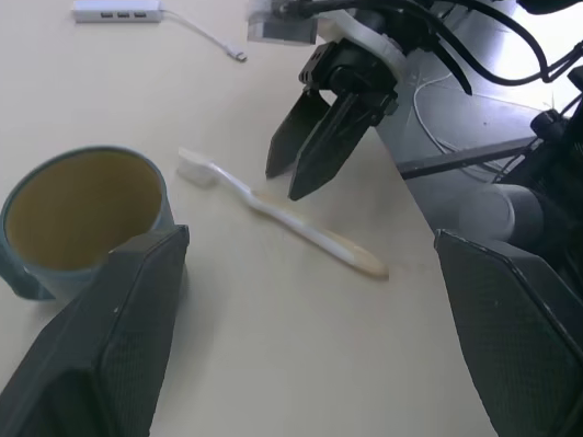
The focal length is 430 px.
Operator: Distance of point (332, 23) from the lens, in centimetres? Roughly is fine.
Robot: 27 cm
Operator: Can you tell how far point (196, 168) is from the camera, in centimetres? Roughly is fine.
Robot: 36 cm
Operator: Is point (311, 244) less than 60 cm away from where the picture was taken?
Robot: Yes
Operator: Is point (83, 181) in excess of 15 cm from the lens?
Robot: Yes
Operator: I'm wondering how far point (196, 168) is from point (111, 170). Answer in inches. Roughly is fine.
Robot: 5 in
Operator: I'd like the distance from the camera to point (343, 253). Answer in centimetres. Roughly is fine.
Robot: 31 cm
